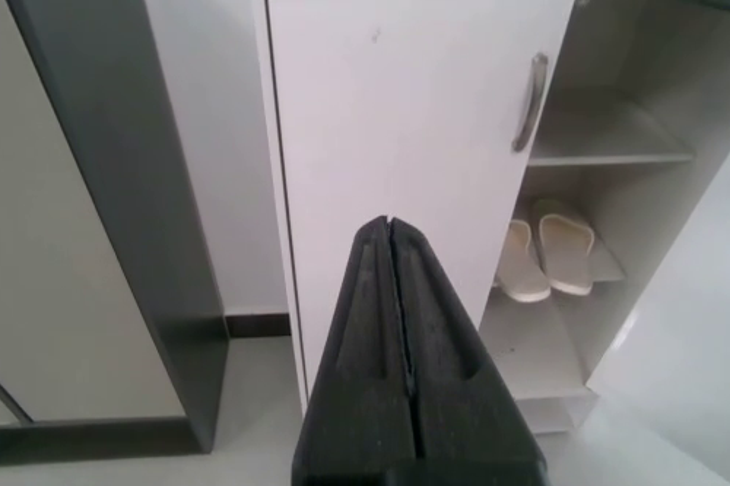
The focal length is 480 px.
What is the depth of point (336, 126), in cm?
42.9
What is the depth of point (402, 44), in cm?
38.6
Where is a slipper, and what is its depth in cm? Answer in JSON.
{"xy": [564, 231], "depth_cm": 72.7}
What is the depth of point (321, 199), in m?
0.482
